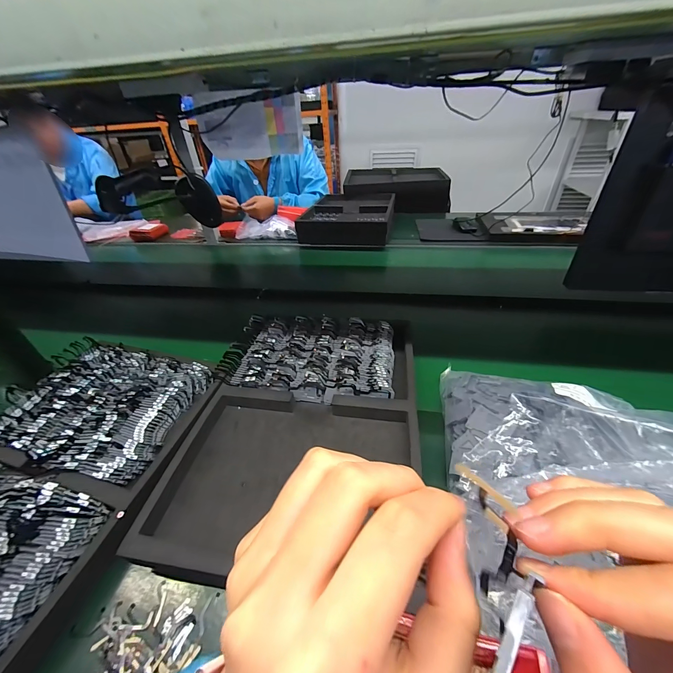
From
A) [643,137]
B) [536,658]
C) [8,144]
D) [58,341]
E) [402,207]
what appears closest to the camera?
[536,658]

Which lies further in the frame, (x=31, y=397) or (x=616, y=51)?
(x=616, y=51)

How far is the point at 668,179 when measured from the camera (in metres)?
0.453

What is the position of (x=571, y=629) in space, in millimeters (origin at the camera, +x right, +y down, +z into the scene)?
(66, 82, 84)

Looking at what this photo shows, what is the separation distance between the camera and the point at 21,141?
645 millimetres

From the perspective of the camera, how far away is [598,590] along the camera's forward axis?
0.085 metres

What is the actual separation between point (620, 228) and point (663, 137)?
131mm

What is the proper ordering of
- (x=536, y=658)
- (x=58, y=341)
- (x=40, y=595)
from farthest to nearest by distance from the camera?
(x=58, y=341) → (x=40, y=595) → (x=536, y=658)

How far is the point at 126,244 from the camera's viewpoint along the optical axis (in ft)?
3.793

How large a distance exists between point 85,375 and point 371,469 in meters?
0.574

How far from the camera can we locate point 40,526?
1.081ft

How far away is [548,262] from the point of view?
860mm

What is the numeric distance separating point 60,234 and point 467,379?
986 mm

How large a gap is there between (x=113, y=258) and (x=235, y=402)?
105.1cm

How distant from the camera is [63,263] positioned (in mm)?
751

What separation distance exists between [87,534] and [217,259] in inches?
36.21

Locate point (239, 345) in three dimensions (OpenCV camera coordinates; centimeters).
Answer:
(-17.3, 1.6, 53.3)

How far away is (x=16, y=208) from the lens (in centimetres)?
71.7

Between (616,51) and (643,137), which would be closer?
(643,137)

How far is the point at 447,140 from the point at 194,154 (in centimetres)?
202.4

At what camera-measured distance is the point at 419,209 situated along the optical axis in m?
1.249

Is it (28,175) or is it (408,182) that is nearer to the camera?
(28,175)

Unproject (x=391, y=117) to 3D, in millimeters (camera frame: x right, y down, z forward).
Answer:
(411, -1652, 2255)
